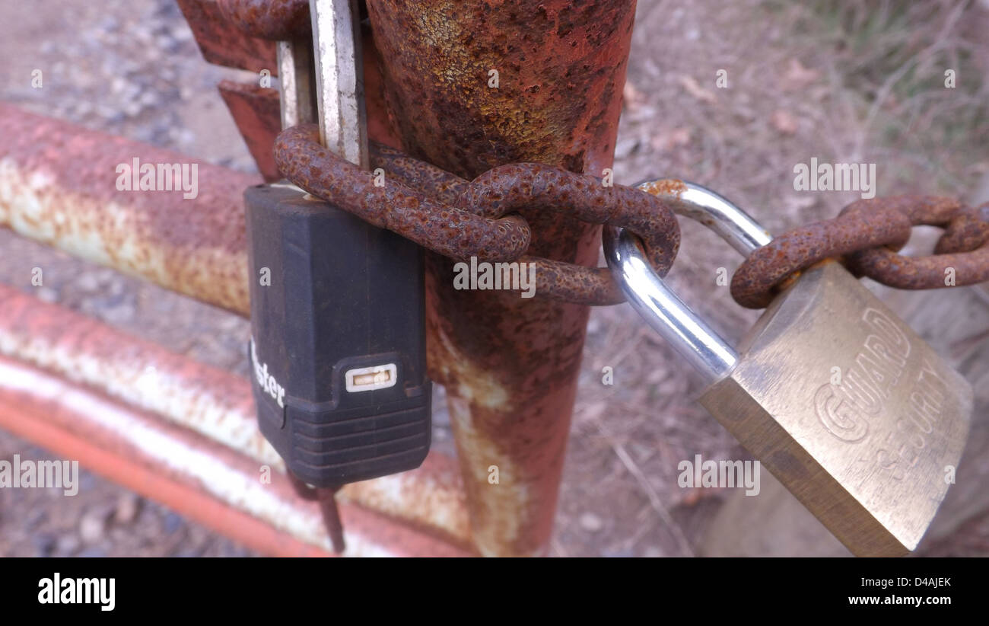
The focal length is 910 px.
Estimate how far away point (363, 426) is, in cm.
16.1
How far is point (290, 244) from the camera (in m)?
0.148
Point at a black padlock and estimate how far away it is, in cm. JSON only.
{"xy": [336, 338], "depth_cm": 15.3}
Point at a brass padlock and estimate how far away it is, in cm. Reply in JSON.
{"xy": [818, 388], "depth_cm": 16.5}
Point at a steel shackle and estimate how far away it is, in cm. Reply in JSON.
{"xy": [662, 295], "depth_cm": 15.7}
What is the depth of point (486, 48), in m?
0.132
